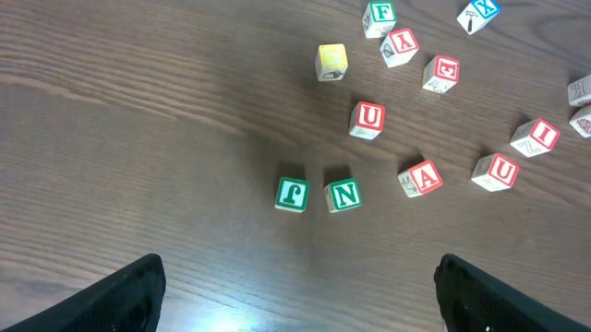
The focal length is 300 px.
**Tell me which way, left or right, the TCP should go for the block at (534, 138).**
Right.

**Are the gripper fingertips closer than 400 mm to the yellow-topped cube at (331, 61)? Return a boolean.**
True

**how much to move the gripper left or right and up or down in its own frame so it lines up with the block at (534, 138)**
Right 27.5 cm, down 5.0 cm.

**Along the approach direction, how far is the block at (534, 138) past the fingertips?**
Approximately 25.4 cm.

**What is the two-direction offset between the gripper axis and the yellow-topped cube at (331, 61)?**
Right 3.9 cm, up 2.9 cm.

